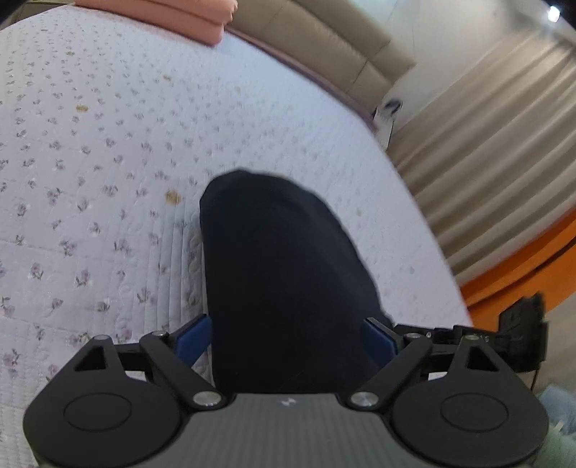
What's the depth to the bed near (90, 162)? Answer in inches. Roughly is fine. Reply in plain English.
Close to 9 inches.

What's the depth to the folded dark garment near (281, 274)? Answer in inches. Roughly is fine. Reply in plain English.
Close to 8 inches.

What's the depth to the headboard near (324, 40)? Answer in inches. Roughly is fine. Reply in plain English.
Close to 44 inches.

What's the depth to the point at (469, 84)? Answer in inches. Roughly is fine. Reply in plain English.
Close to 53 inches.

